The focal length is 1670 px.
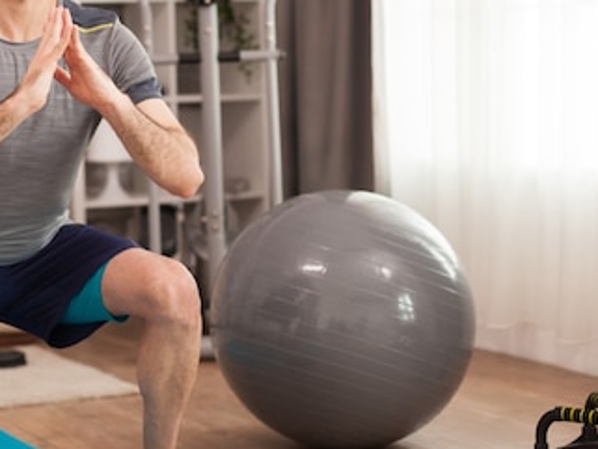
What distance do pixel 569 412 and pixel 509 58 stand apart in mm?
1536

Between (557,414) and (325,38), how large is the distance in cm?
233

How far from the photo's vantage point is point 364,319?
136 inches

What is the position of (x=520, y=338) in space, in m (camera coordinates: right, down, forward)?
(0.65, 0.33, 4.99)

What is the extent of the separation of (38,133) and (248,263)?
0.65 metres

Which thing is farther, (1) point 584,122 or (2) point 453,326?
(1) point 584,122

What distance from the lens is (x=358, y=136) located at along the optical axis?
18.2 ft

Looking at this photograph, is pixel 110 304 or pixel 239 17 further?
pixel 239 17

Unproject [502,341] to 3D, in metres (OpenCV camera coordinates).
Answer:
(0.61, 0.35, 5.07)

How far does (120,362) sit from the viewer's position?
502 centimetres

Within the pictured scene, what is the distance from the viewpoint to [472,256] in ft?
16.7

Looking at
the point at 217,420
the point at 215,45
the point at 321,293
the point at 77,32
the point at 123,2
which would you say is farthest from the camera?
the point at 123,2

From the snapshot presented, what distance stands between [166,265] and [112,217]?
314 cm

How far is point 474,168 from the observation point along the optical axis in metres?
5.04

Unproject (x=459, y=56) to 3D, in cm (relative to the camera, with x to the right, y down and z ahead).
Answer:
(48, -50, 505)

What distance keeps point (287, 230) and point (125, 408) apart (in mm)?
941

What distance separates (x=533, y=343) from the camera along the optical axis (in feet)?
16.2

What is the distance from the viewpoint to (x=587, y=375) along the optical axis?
4674mm

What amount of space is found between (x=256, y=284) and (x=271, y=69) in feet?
5.30

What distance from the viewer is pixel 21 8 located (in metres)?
3.15

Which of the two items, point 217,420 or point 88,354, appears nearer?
point 217,420

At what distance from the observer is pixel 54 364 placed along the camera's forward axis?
4.93m

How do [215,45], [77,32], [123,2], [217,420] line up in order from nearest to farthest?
1. [77,32]
2. [217,420]
3. [215,45]
4. [123,2]
